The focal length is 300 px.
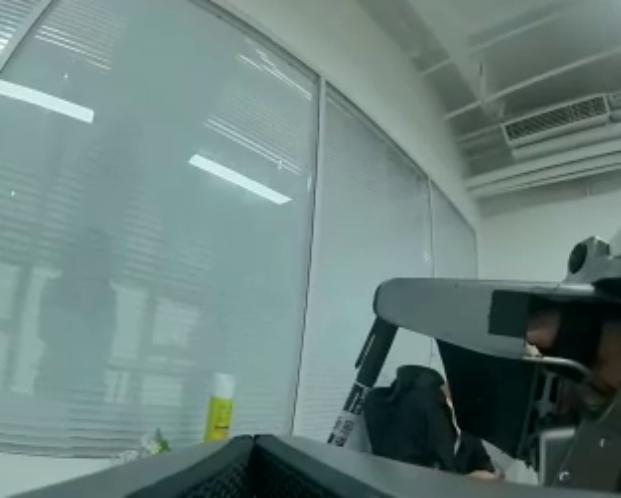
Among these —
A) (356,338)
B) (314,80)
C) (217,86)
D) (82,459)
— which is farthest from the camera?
(314,80)

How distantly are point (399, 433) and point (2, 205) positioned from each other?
1449mm

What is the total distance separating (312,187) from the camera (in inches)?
46.65

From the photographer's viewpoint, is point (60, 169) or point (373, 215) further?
point (373, 215)

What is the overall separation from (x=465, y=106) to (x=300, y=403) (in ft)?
10.001

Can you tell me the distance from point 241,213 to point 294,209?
0.236 meters

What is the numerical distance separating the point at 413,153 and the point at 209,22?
4.880 ft

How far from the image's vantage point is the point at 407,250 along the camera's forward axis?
168.8 centimetres

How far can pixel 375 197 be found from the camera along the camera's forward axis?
1534mm

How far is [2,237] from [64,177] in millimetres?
202

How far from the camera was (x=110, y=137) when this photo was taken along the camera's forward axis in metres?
0.658

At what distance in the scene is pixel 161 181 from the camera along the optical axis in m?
0.742

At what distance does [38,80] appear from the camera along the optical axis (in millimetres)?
535

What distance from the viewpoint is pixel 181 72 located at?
0.858 metres

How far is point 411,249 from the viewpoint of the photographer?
68.14 inches

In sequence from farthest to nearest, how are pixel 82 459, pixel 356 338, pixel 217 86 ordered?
pixel 356 338 → pixel 217 86 → pixel 82 459

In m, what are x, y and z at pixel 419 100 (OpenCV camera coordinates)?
(0.925, -1.232, 2.431)

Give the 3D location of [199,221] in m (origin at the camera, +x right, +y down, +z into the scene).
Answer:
(-0.308, -0.084, 0.804)

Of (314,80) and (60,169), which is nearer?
(60,169)

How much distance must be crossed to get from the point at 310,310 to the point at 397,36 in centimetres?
252.1

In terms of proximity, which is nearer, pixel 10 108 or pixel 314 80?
pixel 10 108

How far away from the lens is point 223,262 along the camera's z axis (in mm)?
833

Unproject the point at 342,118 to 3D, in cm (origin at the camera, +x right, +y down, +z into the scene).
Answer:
(16.8, -64.3, 147.0)
